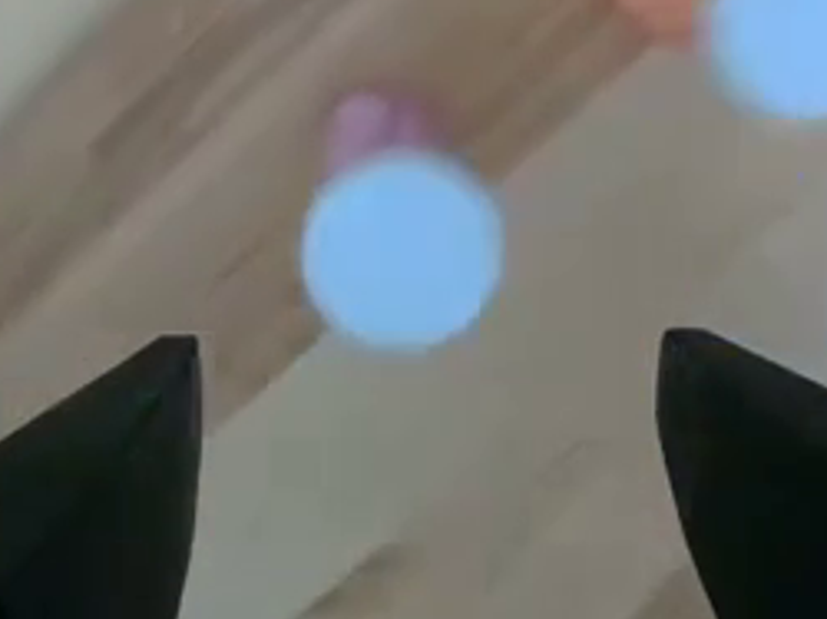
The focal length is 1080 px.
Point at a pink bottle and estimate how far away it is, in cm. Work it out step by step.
Pixel: (401, 246)
Opposite edges: (311, 203), (506, 257)
Span in the image = √((506 − 311)² + (257 − 203)²) = 202 px
Physical span ≈ 2.7 cm
Distance = focal length × physical span / span in the image = 1080 × 2.7 / 202 = 14.4 cm
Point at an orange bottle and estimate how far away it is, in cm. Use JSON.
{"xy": [808, 11], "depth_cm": 13.3}
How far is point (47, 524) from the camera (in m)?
0.066
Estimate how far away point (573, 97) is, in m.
0.199
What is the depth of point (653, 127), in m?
0.201
